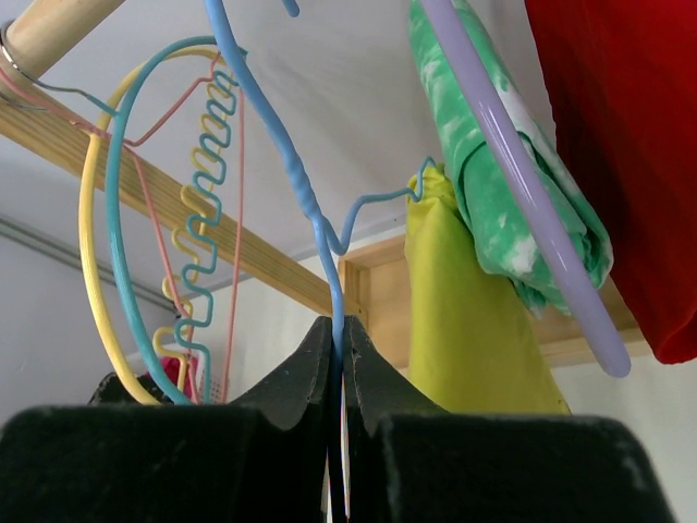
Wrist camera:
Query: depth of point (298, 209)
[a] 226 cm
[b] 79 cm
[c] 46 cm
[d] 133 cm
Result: b
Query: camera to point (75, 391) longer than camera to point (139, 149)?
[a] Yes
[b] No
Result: a
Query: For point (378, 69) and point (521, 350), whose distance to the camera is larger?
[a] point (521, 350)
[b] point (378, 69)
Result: b
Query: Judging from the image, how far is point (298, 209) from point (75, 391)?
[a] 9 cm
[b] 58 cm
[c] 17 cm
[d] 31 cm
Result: b
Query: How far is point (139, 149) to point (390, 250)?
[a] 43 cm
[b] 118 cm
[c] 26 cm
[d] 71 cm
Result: a
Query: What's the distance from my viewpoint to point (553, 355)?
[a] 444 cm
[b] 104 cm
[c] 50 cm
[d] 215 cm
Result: c
